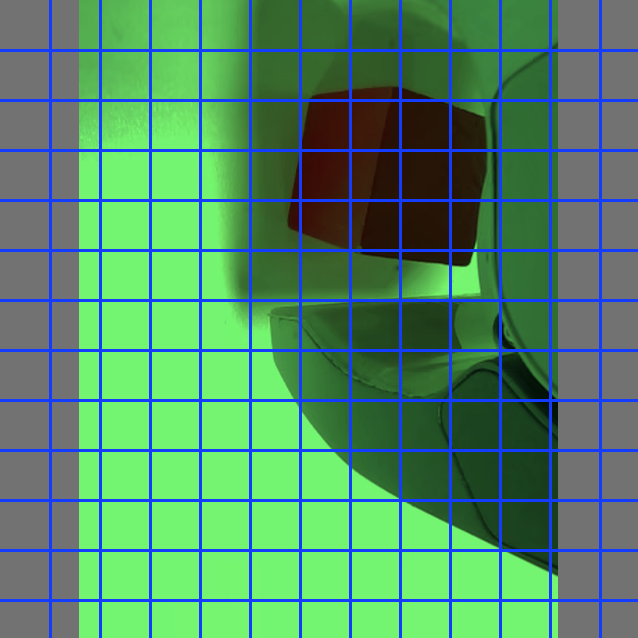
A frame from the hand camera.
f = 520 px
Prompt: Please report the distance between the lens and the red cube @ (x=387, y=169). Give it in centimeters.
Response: About 12.4 cm.

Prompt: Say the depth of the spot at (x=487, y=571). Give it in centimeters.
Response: About 28.1 cm.

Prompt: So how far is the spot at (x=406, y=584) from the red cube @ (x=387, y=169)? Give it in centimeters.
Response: About 20.5 cm.

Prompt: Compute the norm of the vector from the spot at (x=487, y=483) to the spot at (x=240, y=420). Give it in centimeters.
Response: About 11.1 cm.

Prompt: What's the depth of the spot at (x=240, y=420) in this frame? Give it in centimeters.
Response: About 16.9 cm.

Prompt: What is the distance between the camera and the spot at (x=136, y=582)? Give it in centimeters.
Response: About 16.8 cm.

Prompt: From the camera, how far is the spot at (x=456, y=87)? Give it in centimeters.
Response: About 17.3 cm.

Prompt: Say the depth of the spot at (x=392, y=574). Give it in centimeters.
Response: About 23.7 cm.

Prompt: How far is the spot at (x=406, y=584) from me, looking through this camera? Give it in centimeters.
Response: About 24.5 cm.

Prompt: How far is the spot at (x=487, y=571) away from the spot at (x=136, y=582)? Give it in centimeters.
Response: About 19.7 cm.

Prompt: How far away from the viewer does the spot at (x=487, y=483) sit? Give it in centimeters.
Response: About 6.9 cm.

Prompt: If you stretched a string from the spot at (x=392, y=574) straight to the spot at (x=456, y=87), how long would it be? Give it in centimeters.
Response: About 20.7 cm.

